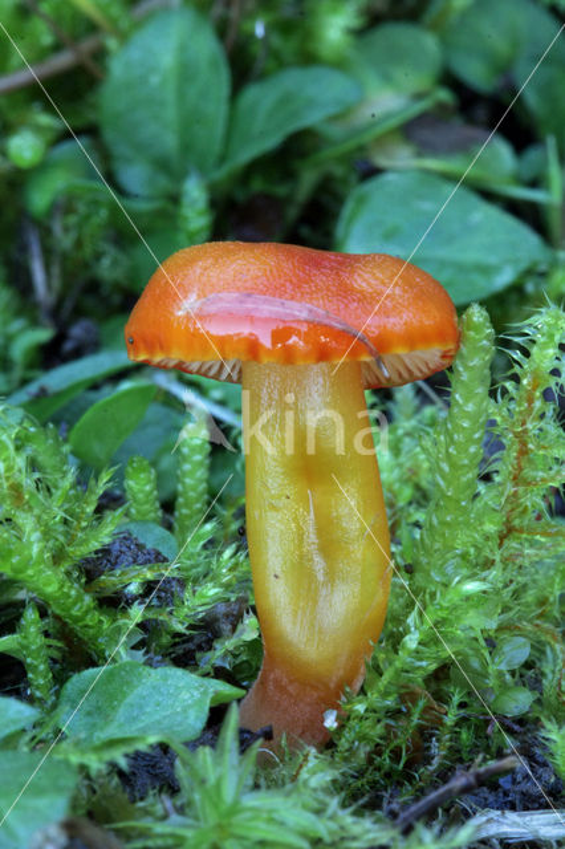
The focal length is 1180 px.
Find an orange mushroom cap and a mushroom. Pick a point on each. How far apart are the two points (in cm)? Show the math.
Orange mushroom cap: at (292, 313), depth ≈ 10.5 cm
Mushroom: at (304, 441), depth ≈ 11.8 cm
Offset in the image plane ≈ 1.2 cm
Depth offset = 11.8 - 10.5 = 1.3 cm
Distance = sqrt(offset in the image plane^2 + depth offset^2) = sqrt(1.2^2 + 1.3^2) = 1.8 cm
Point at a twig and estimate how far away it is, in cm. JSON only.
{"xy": [454, 791], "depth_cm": 10.0}
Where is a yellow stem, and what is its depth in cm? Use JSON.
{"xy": [311, 540], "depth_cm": 11.9}
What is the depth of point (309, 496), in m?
0.12
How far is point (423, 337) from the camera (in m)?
0.11
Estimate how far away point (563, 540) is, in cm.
12.5
